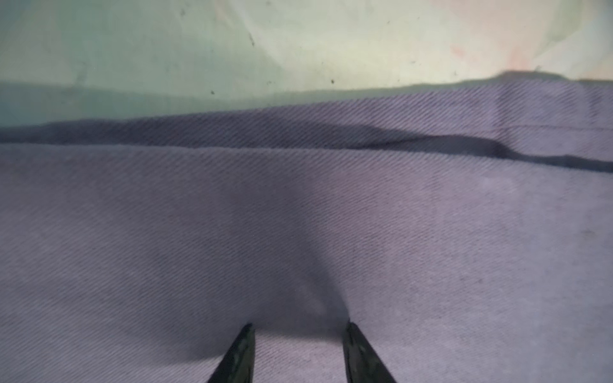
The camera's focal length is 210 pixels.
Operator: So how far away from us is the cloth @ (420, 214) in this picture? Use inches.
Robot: 4 inches from the camera.
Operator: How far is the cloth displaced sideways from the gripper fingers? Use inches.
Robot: Estimate: 2 inches to the right.
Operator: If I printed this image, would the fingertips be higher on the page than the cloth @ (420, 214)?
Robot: No.
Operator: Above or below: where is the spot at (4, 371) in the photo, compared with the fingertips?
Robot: In the photo, the spot at (4, 371) is below the fingertips.
